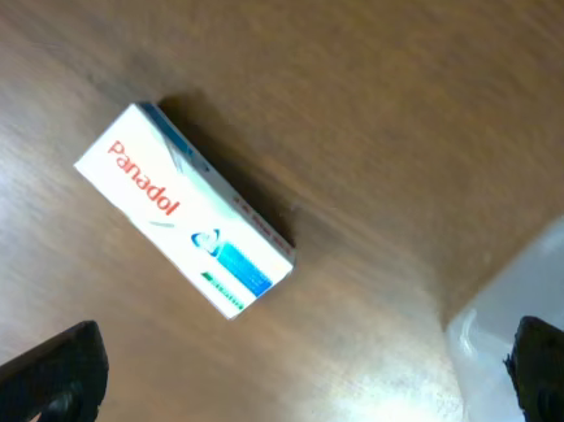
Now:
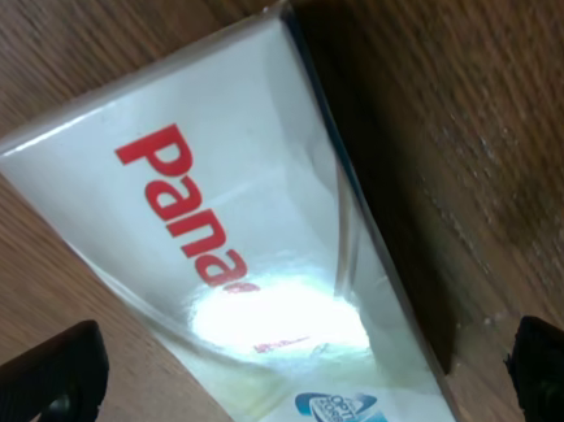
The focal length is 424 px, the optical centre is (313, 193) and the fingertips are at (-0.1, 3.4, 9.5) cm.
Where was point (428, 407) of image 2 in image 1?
[244, 230]
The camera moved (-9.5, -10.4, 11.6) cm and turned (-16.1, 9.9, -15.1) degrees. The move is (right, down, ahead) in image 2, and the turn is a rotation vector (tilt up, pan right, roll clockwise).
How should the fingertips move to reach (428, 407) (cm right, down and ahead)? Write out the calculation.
Same point in image 1: (244, 230)
Lens distortion: small
Without the rotation = (244, 230) rotated by (16.1, -9.9, 15.1) degrees = (172, 79)
Disparity in y = 79 − 407 = -328 px
Pixels from centre = 79 − 193 = -114 px
Depth = (focal length × move down − pixels from centre × move ahead) ÷ disparity = (424 × (-10.4) − (-114) × 11.6) ÷ (-328) = (-4409.6 − (-1322.4)) ÷ (-328) = -3087.2 ÷ (-328) = 9.4 cm
Right of the camera = (x − centre x) × depth ÷ focal length = (428 − 313) × 9.4 ÷ 424 = 2.5 cm
Down from the camera = (y − centre y) × depth ÷ focal length = (407 − 193) × 9.4 ÷ 424 = 4.7 cm
From the fingertips = (right, down, depth) − fingertips = (2.5, 4.7, 9.4) − (-0.1, 3.4, 9.5) = (2.6, 1.3, -0.1) cm
Is that point where the fingertips would close? maybe
